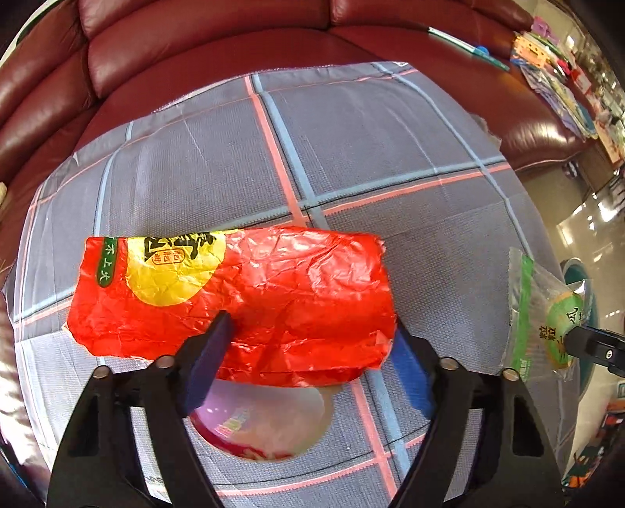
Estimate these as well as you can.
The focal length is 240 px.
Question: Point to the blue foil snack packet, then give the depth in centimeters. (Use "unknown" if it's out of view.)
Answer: unknown

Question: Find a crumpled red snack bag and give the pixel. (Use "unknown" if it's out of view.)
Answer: (234, 301)

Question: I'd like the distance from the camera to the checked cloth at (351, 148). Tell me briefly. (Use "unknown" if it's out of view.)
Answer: Maybe 16 cm.

